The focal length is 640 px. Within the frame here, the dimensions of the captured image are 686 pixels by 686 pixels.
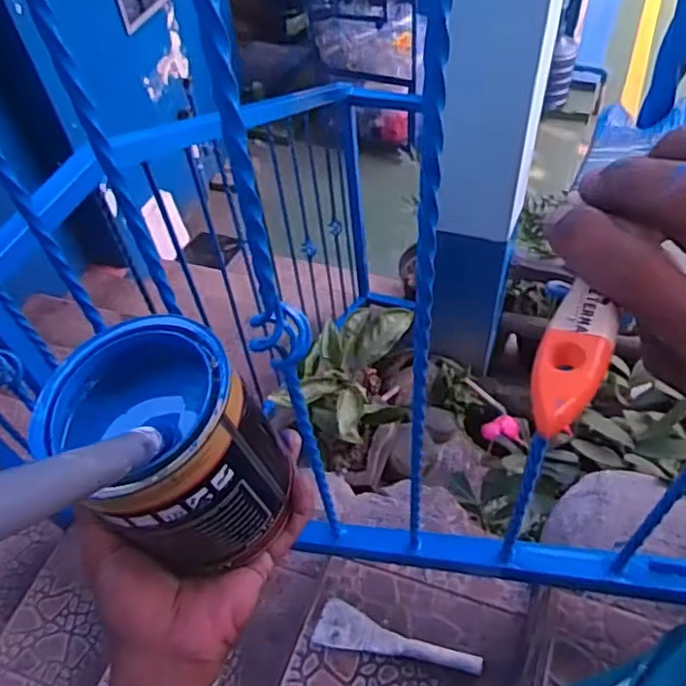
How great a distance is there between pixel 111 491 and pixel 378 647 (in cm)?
71.6

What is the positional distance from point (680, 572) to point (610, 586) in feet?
0.245

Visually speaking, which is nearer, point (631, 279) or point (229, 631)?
point (631, 279)

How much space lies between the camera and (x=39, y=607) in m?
1.333

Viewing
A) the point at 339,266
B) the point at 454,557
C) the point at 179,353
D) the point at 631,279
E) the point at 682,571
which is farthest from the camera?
the point at 339,266

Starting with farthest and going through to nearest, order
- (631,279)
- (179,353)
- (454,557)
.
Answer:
(454,557), (179,353), (631,279)

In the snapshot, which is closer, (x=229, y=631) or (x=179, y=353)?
(x=229, y=631)

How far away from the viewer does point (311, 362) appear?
5.821ft

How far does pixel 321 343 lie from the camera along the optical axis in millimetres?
1785

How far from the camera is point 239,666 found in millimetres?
1067

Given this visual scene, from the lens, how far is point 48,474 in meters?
0.206

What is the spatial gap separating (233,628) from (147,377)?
0.156m

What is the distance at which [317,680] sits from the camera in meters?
0.888

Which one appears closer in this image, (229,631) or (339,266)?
(229,631)

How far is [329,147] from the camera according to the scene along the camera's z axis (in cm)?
208.2

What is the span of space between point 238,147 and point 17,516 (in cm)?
27.0

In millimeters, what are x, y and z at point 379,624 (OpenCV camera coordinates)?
(54, 417, 928)

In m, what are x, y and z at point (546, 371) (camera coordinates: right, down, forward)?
(0.066, 0.009, 0.208)

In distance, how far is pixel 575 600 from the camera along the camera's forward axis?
78.9 cm

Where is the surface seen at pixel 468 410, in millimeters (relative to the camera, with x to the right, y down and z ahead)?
(535, 293, 2720)

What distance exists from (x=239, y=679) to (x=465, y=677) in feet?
1.316

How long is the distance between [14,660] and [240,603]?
3.885ft

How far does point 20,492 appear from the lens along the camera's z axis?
0.618 ft
